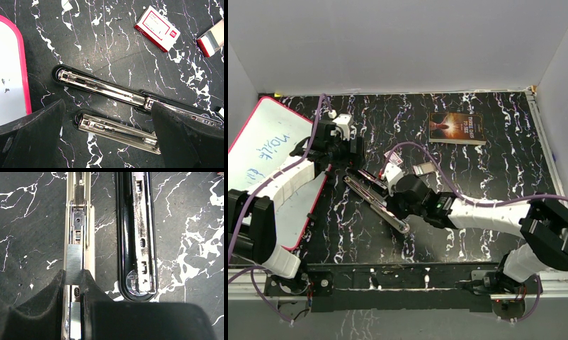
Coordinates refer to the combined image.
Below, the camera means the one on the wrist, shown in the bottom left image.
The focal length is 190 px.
measured distance the magazine channel seen at 79,214 to the staples seen at 74,260 (cm): 6
sensor-to-spot at pixel 88,206 distance (cm): 19
the magazine channel seen at 79,214 camera range (cm): 19
d(the black shell seen at 126,240, the spot at pixel 217,215) (cm): 10
range the spot at pixel 191,240 to the spot at pixel 217,321 (cm): 9
the spot at pixel 88,206 to the spot at pixel 13,264 straight line (cm): 11
the staples seen at 74,260 depth from viewpoint (cm): 15
